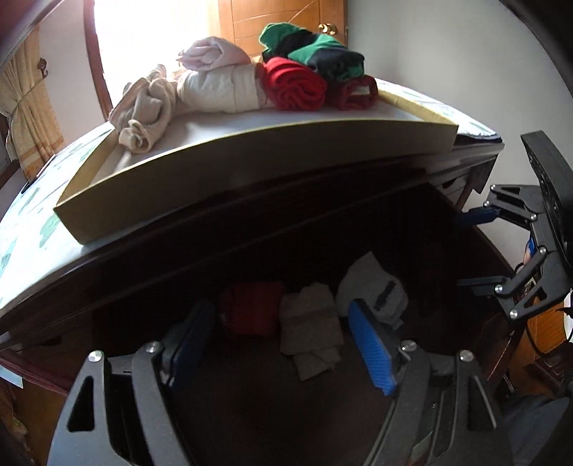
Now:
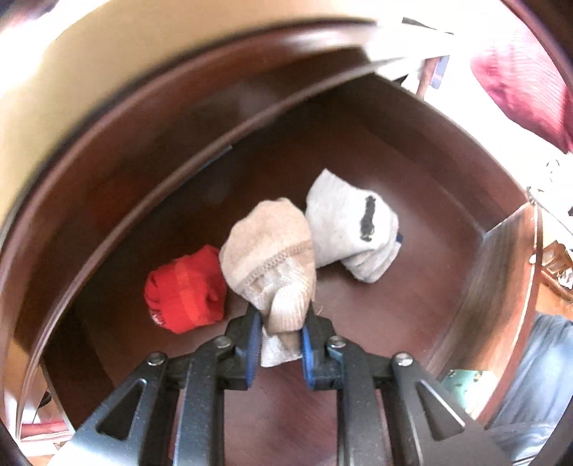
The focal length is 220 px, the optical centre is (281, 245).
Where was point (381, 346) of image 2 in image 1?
hidden
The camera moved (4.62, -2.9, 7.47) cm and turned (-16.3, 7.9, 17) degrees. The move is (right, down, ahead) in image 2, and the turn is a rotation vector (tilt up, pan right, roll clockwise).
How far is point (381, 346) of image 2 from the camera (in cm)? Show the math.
Same point in image 1: hidden, so can't triangulate
Estimated depth ≈ 15.3 cm
